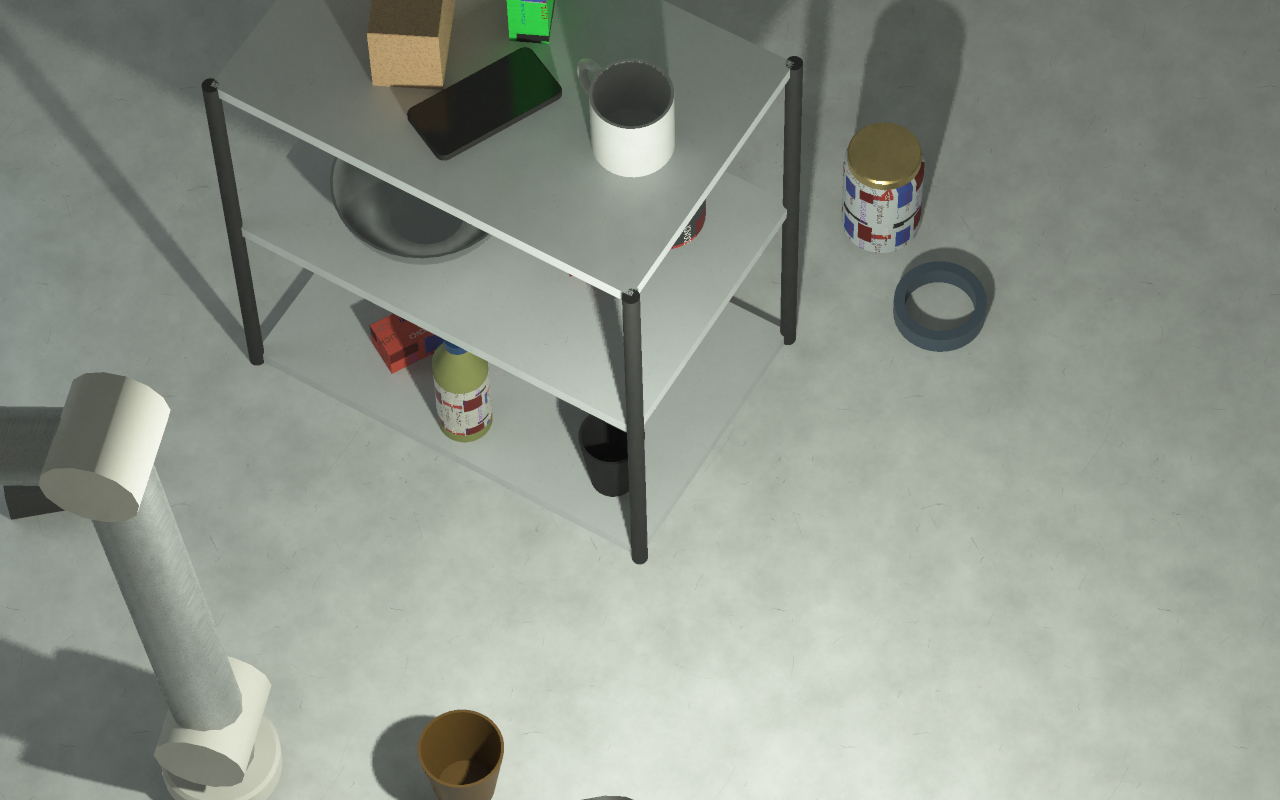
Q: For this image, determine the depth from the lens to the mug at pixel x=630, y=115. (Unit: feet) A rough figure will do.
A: Estimated at 14 ft.
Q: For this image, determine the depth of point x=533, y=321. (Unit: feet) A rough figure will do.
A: Estimated at 15 ft.
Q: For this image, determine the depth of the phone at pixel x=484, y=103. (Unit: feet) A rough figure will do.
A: Estimated at 14 ft.
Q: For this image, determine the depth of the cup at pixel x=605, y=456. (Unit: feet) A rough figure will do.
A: Estimated at 16 ft.
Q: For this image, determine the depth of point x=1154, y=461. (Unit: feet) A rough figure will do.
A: Estimated at 16 ft.
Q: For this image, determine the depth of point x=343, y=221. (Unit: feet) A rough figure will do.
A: Estimated at 15 ft.
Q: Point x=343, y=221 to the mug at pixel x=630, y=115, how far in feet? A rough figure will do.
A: Just about 1 ft.
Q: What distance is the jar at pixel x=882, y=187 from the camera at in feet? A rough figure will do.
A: Depth: 16 ft.
